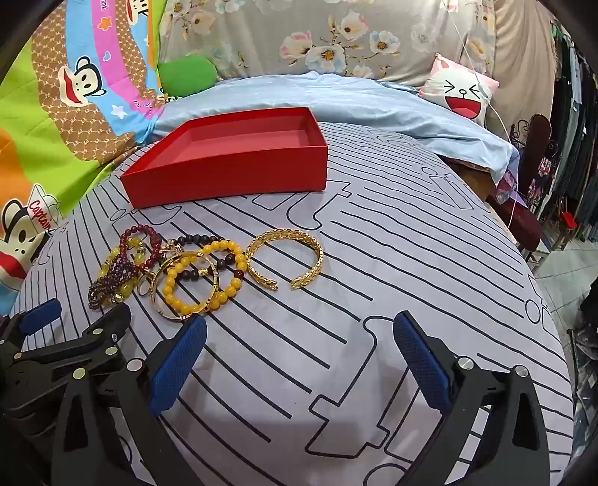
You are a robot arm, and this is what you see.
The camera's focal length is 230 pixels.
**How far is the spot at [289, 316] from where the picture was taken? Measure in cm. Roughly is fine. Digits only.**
14

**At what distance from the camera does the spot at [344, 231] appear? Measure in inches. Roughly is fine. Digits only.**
8

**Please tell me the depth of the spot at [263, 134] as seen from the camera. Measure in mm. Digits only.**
382

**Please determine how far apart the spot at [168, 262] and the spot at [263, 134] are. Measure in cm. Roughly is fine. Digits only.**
31

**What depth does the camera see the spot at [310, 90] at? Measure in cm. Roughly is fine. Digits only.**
64

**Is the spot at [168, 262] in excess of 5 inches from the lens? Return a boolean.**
true

